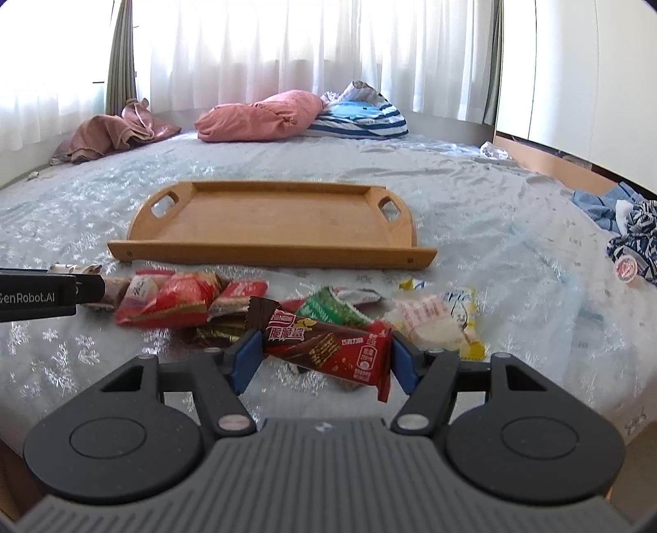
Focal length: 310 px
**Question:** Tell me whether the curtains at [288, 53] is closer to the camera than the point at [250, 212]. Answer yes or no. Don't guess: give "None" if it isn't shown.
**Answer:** No

